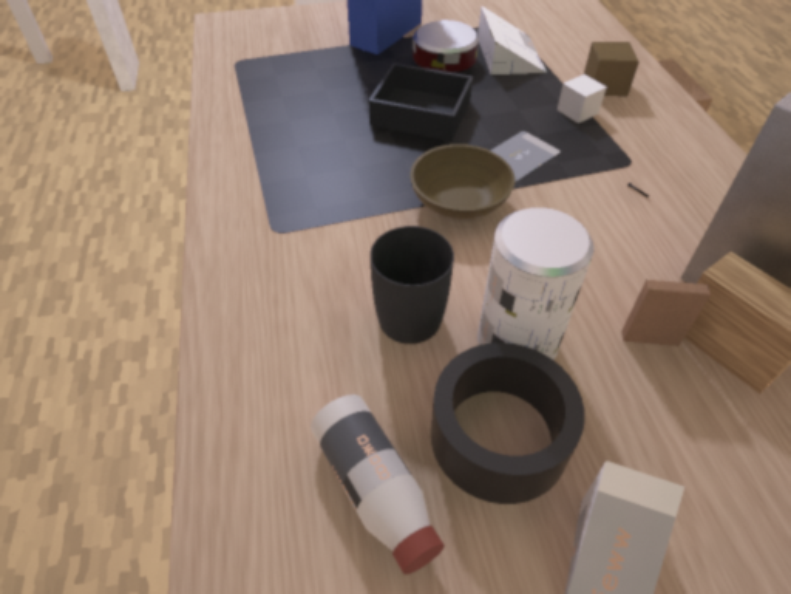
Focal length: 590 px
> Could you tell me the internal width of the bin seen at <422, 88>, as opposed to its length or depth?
~3.2 in
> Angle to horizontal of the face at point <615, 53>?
~2 deg
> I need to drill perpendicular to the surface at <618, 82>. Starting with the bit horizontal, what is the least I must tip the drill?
~0 deg
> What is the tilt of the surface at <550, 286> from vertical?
~0 deg
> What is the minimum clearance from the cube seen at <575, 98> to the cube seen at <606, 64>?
~0.8 in
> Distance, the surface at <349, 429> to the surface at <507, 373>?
~5.0 in
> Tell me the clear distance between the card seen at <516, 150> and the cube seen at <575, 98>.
~2.4 in
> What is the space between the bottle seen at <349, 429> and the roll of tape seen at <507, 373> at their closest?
~1.0 in
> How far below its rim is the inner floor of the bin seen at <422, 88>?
~1.1 in
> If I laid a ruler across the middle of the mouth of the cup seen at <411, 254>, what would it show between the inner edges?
~2.4 in
